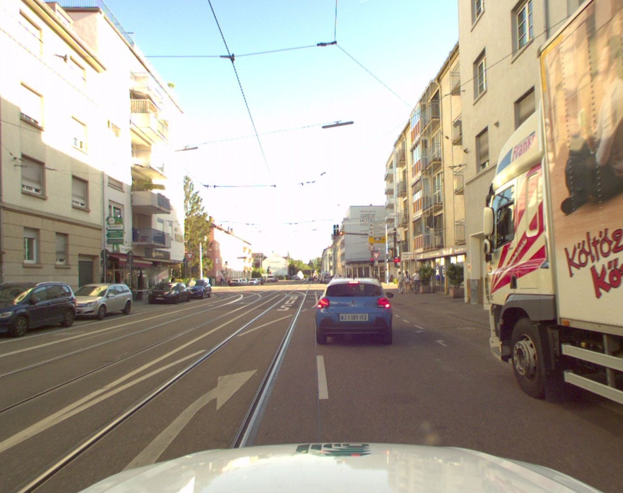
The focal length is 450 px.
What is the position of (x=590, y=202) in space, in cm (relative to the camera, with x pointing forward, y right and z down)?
(393, 250, -38)

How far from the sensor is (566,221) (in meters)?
4.31

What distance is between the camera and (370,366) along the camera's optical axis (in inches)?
281

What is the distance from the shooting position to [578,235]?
13.6 ft

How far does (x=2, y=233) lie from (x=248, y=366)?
1670cm

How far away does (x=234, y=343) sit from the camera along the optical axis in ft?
33.0

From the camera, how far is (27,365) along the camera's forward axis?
8200 millimetres

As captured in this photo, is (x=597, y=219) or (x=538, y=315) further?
(x=538, y=315)

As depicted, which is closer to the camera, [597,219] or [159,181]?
[597,219]

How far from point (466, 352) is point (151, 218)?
32.6 meters

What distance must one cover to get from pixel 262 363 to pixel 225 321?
25.7 feet

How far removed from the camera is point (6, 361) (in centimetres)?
874

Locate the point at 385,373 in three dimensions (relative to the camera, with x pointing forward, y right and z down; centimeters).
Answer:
(665, 114, 192)

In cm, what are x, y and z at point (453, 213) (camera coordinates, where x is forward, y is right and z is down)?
(2690, 865, -193)

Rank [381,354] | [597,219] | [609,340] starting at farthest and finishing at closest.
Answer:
[381,354] > [609,340] > [597,219]

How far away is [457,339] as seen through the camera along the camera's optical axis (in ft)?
33.9

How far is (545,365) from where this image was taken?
16.0ft

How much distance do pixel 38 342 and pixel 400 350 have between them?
9379 mm

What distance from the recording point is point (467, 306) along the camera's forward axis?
18260 mm

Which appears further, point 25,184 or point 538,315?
point 25,184

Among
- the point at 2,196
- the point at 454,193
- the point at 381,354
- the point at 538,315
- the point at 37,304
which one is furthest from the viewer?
the point at 454,193

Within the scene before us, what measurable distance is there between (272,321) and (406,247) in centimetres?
2654

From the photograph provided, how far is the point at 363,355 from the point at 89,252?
75.1 feet
